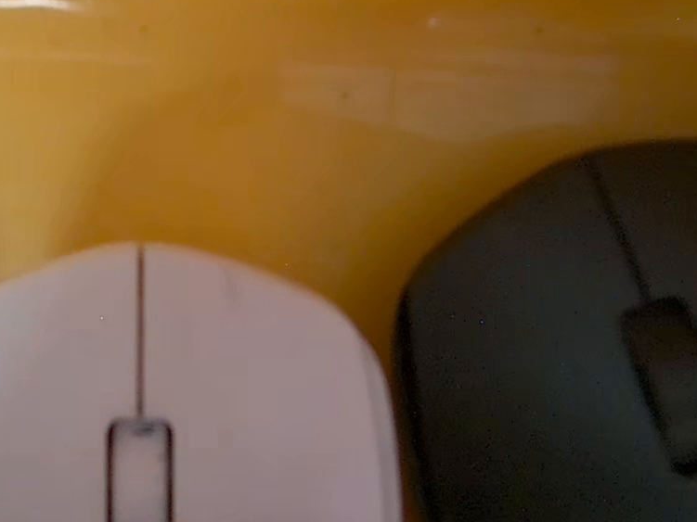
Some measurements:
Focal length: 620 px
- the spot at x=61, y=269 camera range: 0.071 meters
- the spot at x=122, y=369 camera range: 0.072 meters
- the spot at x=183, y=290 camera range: 0.075 meters
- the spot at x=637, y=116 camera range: 0.100 meters
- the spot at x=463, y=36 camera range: 0.091 meters
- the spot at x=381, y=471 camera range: 0.079 meters
